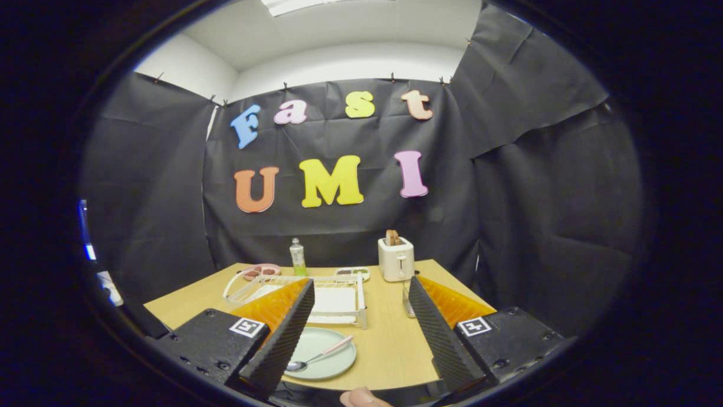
Measure the straight-line distance from point (490, 244) to point (482, 171). Give it in centimetres.

Looks like 48.1 cm.

Estimate the distance that separates point (484, 110) and the dish rack at (335, 299). Give it in centimetres.

About 122.6 cm apart.

